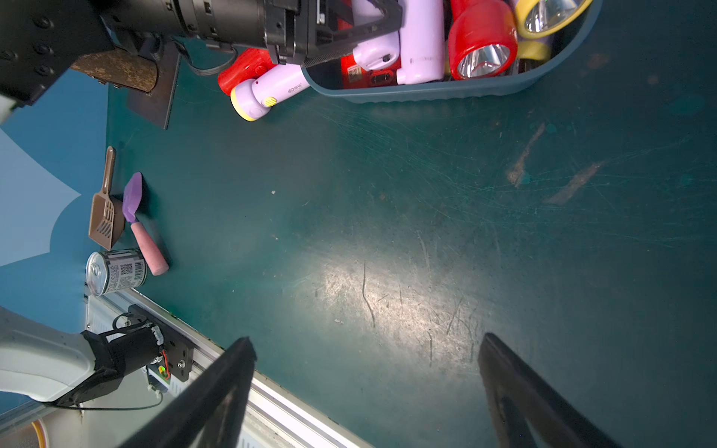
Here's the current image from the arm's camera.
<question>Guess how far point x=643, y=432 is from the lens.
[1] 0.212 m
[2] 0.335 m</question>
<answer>[1]</answer>
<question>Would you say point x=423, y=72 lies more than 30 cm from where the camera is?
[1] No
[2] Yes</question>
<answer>[1]</answer>
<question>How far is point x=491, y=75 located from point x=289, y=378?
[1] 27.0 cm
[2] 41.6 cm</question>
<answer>[2]</answer>
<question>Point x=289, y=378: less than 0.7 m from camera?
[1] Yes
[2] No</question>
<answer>[1]</answer>
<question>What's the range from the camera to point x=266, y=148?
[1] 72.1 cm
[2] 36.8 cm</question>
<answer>[2]</answer>
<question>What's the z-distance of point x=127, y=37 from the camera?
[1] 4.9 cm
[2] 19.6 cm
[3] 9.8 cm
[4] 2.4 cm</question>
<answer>[2]</answer>
